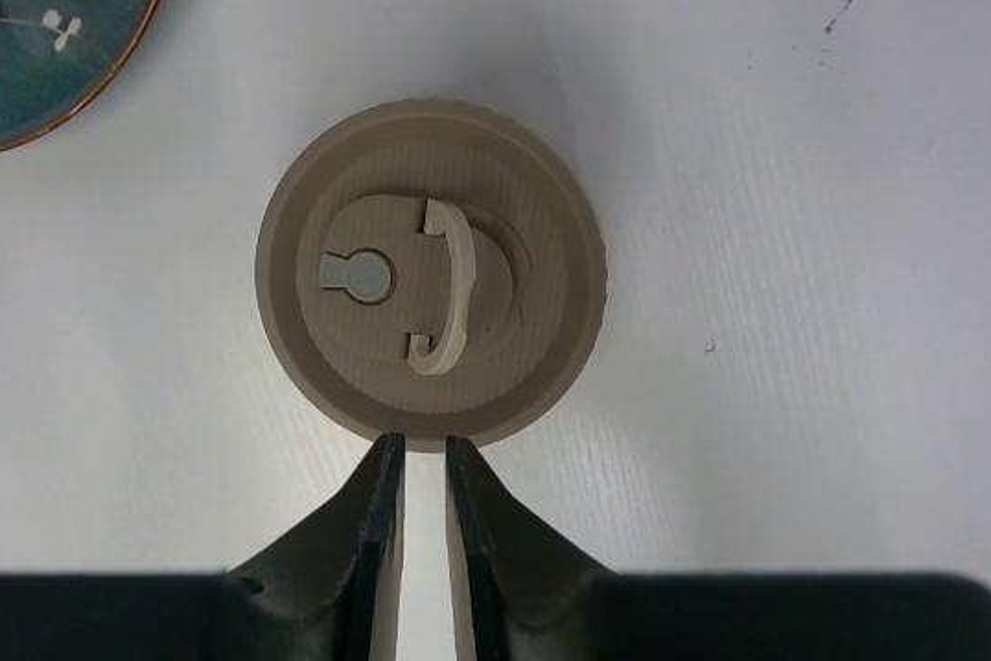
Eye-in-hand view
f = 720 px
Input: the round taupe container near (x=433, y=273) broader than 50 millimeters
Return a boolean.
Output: True
